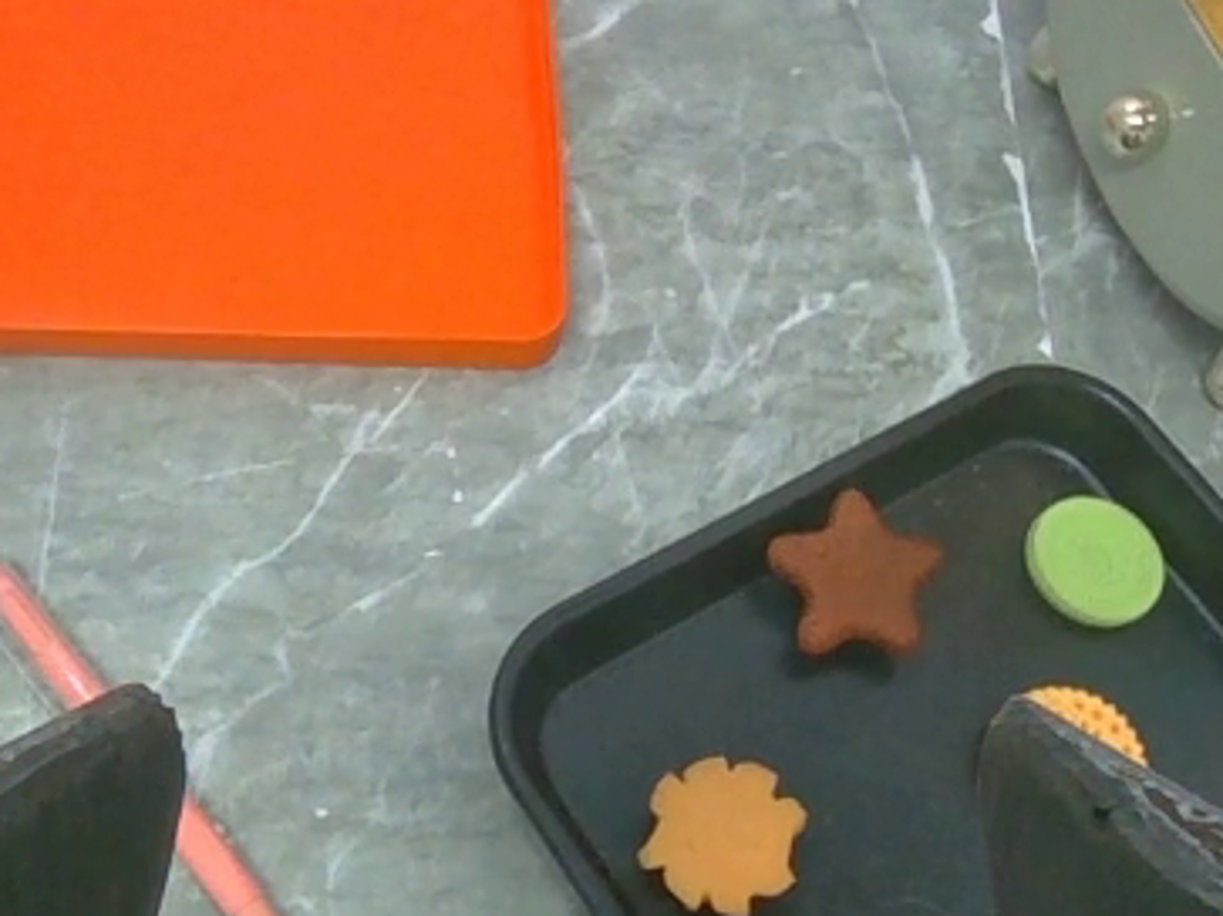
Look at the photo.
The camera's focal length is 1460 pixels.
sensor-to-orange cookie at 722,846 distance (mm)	387
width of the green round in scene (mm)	43
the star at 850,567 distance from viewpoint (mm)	429
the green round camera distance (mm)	458
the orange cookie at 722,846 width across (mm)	37
